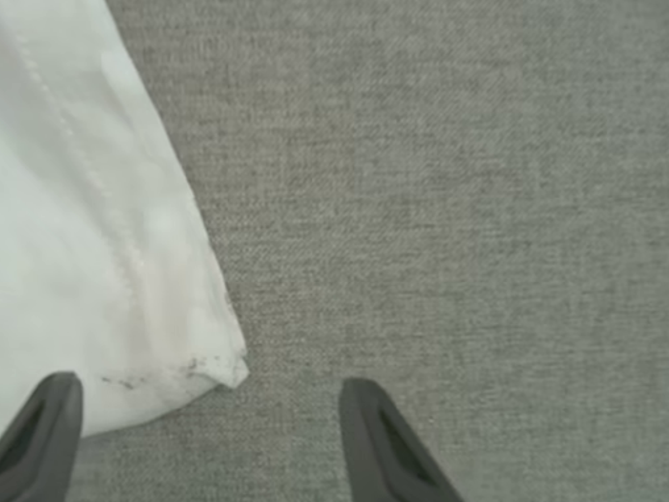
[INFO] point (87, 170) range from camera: 4.6 in
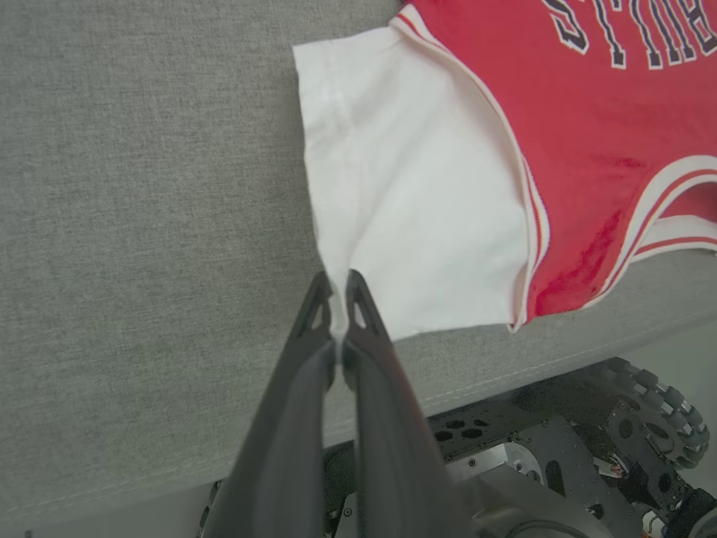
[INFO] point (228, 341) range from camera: 6.0 in
